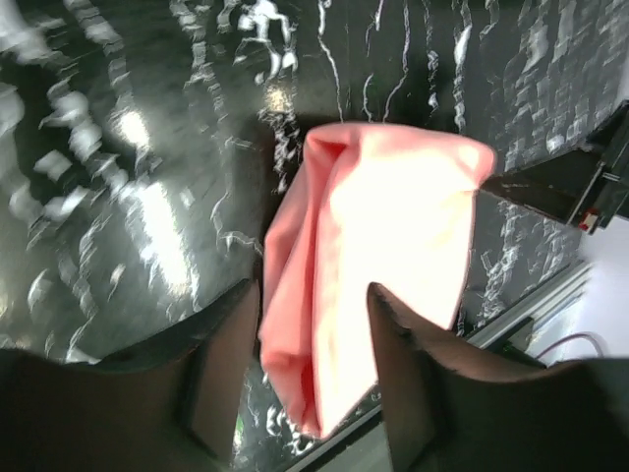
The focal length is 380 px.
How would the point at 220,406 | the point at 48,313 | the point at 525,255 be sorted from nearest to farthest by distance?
the point at 220,406 → the point at 48,313 → the point at 525,255

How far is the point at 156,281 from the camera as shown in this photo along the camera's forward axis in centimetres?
23.8

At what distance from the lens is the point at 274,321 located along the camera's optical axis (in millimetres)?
275

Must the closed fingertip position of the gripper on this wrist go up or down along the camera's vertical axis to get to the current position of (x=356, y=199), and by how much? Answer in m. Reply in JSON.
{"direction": "up", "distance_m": 0.045}

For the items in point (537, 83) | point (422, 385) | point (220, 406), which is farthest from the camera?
point (537, 83)

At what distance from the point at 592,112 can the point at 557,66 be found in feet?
0.46

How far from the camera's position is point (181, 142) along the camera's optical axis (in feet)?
0.72

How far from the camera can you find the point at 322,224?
234 mm

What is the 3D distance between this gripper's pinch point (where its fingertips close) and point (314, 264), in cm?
9.8

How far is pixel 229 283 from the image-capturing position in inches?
10.65

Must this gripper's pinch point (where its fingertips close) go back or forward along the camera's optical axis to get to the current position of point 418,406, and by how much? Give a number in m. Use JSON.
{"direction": "back", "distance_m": 0.079}

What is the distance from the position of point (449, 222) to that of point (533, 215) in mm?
239

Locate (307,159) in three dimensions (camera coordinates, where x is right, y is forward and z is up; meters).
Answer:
(-0.006, 0.242, 0.050)

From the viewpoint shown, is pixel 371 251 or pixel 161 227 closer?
pixel 161 227

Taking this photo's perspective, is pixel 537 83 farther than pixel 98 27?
Yes

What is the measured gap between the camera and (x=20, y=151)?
0.18 m

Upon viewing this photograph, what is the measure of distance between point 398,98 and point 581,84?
33.0 centimetres

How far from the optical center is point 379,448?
0.47 meters

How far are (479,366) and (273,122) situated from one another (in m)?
0.21

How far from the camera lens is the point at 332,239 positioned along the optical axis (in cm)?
23.6

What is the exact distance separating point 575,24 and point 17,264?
1.839 ft

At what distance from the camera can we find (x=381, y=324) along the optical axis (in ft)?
0.36

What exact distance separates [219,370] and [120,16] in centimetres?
18.3

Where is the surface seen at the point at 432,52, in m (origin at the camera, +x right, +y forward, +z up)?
(0.096, 0.313, 0.154)

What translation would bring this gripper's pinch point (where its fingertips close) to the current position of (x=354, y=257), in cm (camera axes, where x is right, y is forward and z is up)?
(2.8, 11.0, 0.7)

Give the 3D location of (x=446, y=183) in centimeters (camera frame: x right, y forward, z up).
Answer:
(10.7, 31.3, 4.6)
